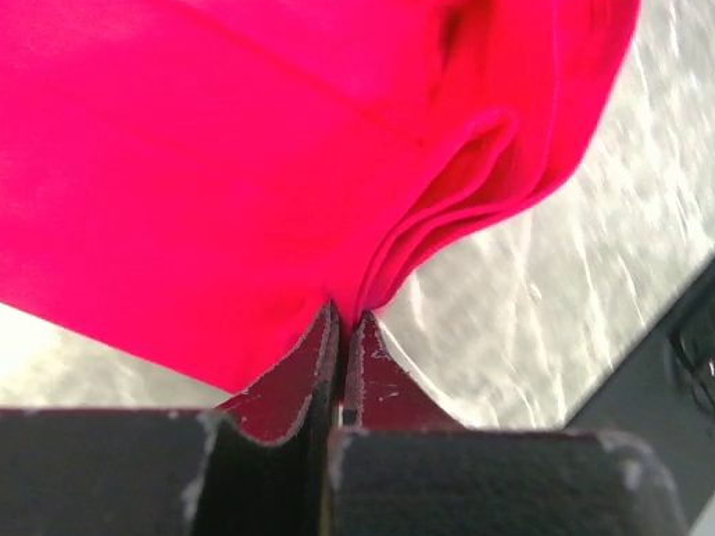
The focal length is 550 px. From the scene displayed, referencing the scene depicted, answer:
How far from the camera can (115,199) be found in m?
0.243

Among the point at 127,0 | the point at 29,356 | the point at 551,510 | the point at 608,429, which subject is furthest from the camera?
the point at 608,429

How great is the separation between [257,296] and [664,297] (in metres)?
0.285

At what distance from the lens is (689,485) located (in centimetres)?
35.5

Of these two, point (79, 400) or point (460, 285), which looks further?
point (460, 285)

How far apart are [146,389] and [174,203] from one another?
8.5cm

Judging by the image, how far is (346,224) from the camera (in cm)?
27.9

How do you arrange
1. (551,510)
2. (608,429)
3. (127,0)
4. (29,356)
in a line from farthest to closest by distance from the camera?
(608,429) > (127,0) > (29,356) > (551,510)

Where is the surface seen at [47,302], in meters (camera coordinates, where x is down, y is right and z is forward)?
(0.014, -0.131, 0.232)

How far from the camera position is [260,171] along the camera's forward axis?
0.880 ft

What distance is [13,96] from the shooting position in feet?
0.766

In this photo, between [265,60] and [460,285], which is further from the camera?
[460,285]

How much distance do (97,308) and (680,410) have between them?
1.190 ft

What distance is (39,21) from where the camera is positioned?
9.46 inches

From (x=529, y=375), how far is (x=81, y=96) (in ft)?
0.912

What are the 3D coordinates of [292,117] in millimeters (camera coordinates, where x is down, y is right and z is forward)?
(-77, -33, 276)

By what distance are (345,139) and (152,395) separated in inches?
6.14

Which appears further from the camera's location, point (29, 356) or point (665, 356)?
point (665, 356)

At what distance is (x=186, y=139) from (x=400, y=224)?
147 millimetres

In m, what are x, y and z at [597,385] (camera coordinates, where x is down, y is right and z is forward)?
(0.074, 0.152, 0.341)

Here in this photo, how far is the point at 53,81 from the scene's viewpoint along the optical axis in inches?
9.43

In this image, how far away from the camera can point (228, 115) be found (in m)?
0.265

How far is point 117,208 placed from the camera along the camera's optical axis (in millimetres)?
243
